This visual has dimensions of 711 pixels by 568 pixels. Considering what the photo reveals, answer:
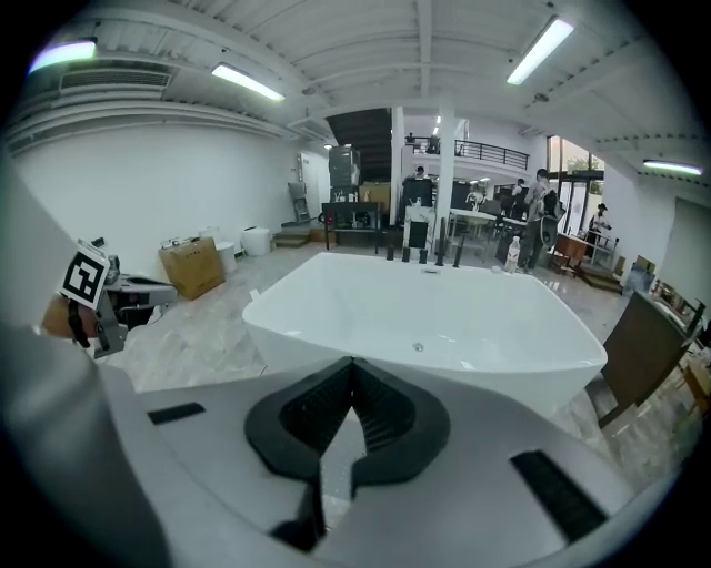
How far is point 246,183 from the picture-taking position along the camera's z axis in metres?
2.904

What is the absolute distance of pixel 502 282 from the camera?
0.832 metres

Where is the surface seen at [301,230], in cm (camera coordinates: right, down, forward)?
(-121.6, -124.9, 386.9)

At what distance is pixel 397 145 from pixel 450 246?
230.8cm

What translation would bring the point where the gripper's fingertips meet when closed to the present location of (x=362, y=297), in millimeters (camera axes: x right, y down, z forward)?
(81, 58, 1040)

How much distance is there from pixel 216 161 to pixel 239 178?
59.7 cm

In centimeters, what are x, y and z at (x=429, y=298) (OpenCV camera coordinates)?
(49.1, 11.0, 100.6)

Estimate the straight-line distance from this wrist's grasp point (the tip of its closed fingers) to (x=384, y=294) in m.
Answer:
1.015

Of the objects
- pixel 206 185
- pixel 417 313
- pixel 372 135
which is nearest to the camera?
pixel 417 313

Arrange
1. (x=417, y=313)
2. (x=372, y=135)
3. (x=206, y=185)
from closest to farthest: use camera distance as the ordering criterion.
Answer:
(x=417, y=313)
(x=206, y=185)
(x=372, y=135)

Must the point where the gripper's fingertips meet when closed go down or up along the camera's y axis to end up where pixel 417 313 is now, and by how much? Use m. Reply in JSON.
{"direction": "down", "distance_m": 0.157}

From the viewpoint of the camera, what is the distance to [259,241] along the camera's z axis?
9.897ft

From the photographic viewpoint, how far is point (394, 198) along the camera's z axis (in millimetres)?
3094

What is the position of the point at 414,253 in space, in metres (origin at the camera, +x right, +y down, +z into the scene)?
(1.082, -0.487, 2.757)

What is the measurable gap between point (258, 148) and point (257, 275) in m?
3.042

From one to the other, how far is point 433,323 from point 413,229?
6.481ft

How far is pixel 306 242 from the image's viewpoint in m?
3.765

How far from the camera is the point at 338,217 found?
3.498m

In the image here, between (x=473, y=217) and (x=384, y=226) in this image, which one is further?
(x=384, y=226)

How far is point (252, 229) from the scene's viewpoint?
317.6 cm

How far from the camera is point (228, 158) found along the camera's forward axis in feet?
7.766

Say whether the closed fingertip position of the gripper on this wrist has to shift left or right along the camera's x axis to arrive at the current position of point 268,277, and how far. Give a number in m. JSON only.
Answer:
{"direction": "left", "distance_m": 1.218}

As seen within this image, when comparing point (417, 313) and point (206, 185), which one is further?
point (206, 185)

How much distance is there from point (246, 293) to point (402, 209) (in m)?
3.139

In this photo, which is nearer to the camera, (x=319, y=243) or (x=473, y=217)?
(x=473, y=217)

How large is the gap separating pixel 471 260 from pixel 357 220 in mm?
2317

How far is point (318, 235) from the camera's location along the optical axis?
3.772 meters
